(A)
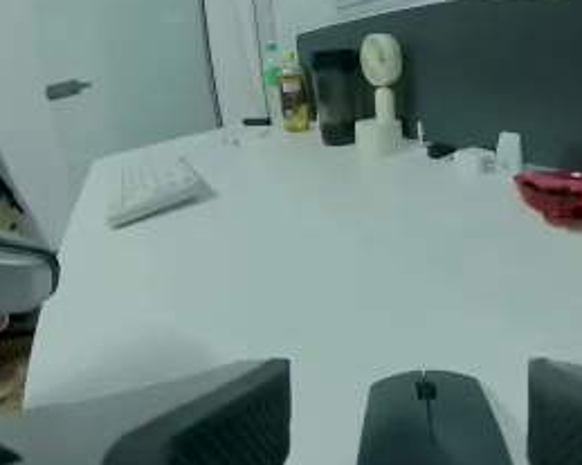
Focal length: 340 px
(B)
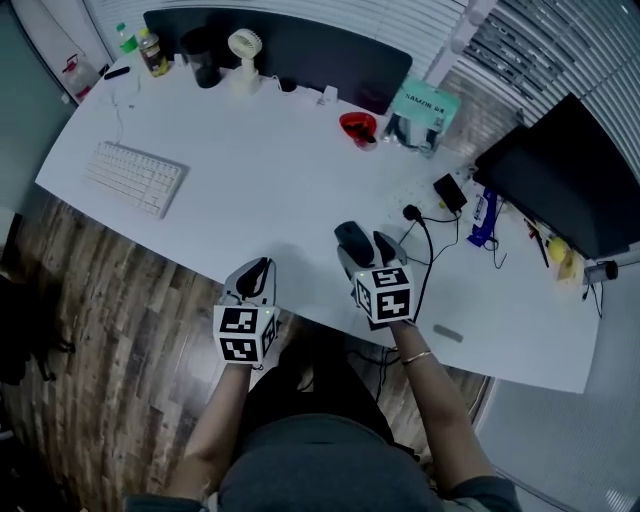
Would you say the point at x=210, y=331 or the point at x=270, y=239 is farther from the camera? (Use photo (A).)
The more distant is the point at x=270, y=239.
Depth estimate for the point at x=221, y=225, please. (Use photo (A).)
The point at x=221, y=225 sits about 412mm away.
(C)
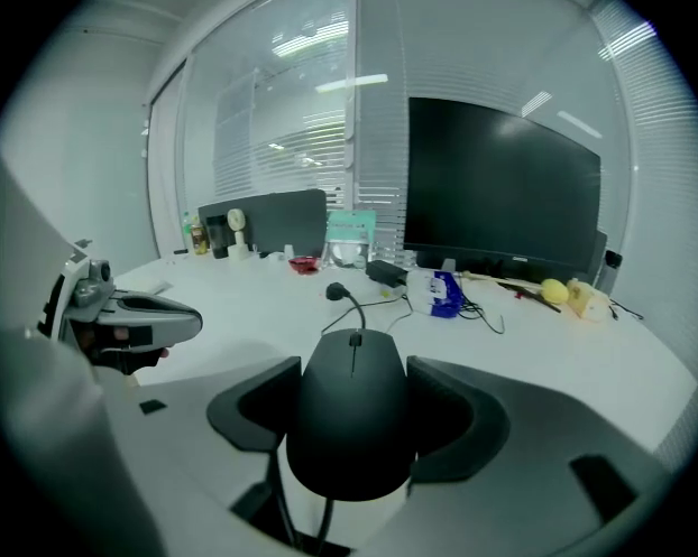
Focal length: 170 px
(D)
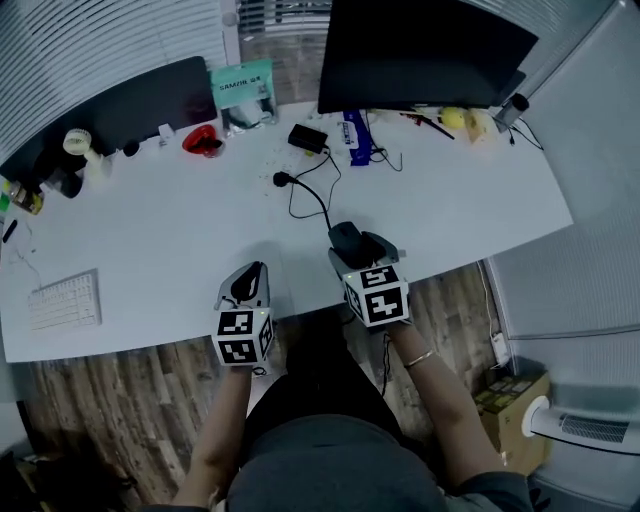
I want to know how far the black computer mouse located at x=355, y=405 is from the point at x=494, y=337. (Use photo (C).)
It's about 311mm.
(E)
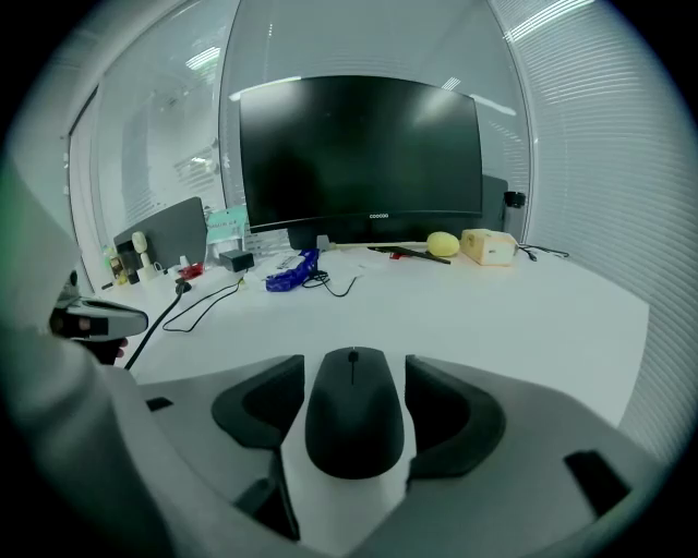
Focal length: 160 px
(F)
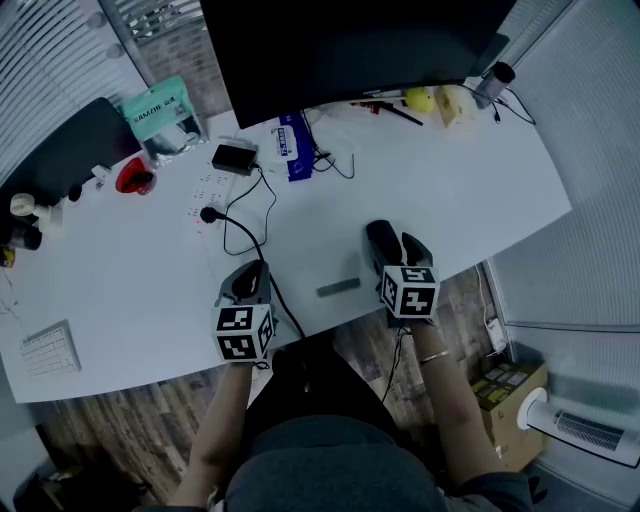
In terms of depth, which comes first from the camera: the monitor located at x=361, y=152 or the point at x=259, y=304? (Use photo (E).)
the point at x=259, y=304
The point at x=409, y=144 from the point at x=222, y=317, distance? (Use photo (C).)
Roughly 539mm.
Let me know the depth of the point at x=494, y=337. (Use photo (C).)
The point at x=494, y=337 sits about 237mm away.
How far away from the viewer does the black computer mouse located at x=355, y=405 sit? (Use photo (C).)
That's 65mm.
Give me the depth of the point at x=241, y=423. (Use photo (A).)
The point at x=241, y=423 sits about 73mm away.
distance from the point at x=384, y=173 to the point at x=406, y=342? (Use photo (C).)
Around 492mm, point to point.
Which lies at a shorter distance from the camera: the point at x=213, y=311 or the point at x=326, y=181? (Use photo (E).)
It looks like the point at x=213, y=311 is nearer.
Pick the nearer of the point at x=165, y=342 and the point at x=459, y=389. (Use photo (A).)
Looks like the point at x=459, y=389.
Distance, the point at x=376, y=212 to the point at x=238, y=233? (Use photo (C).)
approx 560mm
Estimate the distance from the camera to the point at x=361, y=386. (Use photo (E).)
I'd estimate 98mm.
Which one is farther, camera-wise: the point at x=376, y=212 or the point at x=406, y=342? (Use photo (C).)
The point at x=376, y=212, it's more distant.
